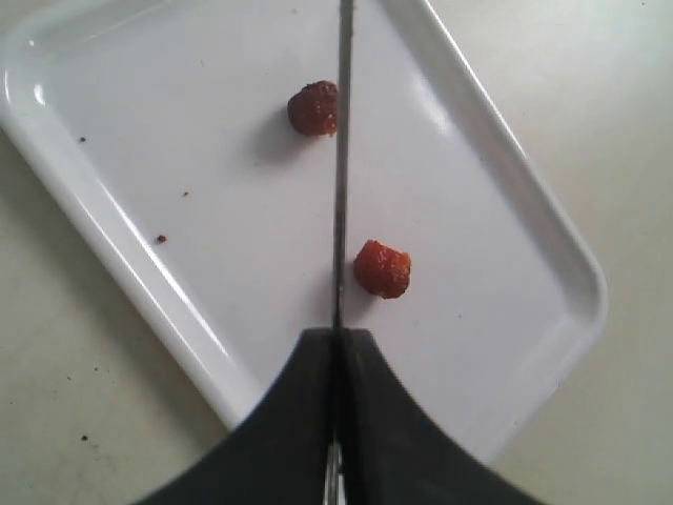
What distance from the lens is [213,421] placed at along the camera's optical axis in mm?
205

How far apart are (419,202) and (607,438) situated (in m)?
0.161

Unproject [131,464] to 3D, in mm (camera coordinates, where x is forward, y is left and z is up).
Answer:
(193, 75, -87)

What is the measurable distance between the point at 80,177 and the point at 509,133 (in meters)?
0.203

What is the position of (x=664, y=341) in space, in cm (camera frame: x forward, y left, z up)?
(29.9, -18.8, -6.4)

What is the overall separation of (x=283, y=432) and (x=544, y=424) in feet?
0.749

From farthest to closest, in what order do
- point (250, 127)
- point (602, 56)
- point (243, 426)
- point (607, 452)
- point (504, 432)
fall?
point (602, 56) > point (607, 452) > point (504, 432) > point (250, 127) > point (243, 426)

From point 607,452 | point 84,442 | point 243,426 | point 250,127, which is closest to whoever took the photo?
point 243,426

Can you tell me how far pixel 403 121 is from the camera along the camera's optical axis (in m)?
0.255

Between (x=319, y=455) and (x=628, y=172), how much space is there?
0.304m

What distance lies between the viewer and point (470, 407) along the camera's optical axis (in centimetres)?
24.6

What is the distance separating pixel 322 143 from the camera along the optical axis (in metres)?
0.237

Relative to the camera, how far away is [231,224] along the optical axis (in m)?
0.217

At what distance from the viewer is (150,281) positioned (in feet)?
0.651

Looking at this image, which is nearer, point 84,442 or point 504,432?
point 84,442

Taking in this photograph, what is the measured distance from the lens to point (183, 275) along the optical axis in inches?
8.15

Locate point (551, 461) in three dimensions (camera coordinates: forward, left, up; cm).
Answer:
(26.0, -10.8, -11.5)

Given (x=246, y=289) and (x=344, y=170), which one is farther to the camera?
(x=344, y=170)

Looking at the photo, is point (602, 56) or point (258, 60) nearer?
point (258, 60)

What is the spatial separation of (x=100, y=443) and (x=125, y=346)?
0.035 meters

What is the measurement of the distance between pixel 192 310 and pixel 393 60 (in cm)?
15.4

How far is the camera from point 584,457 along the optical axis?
26.8 centimetres

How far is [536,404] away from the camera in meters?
0.258
